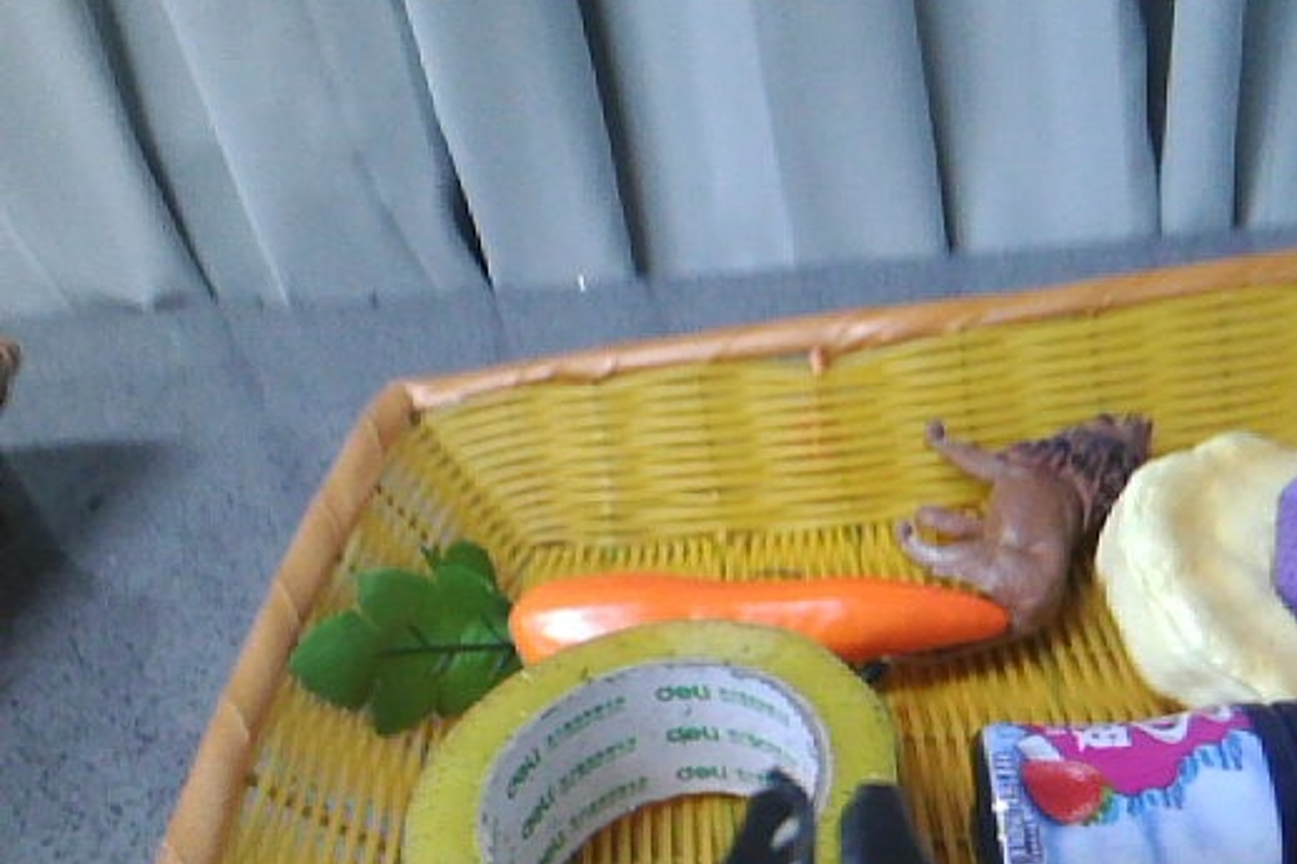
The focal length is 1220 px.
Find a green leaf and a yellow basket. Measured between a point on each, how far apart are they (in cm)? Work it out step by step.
Green leaf: pixel (336, 654), depth ~ 33.0 cm
Yellow basket: pixel (742, 452), depth ~ 42.5 cm
Offset in the image plane ~ 12.0 cm
Depth offset = 42.5 - 33.0 = 9.5 cm
Straight-line distance = sqrt(offset in the image plane**2 + depth offset**2) = sqrt(12.0**2 + 9.5**2) = 15.3 cm
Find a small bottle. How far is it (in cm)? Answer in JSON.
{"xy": [1210, 810], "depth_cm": 26.2}
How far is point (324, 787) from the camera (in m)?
0.310
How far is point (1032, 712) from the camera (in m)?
0.349
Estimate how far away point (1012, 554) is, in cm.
36.2
